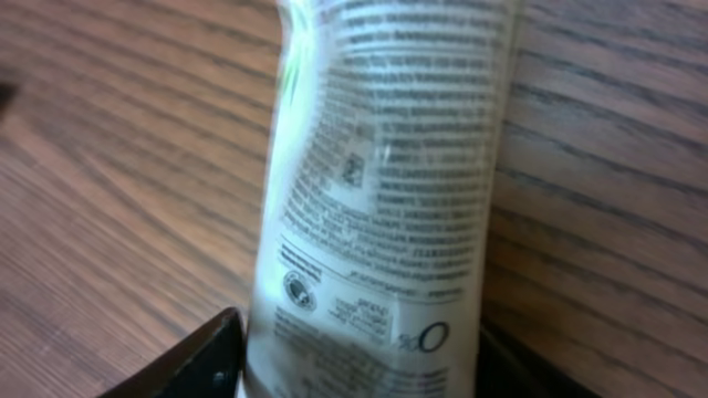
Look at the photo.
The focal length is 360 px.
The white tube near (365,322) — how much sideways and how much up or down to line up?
0.1 inches right; 0.7 inches up
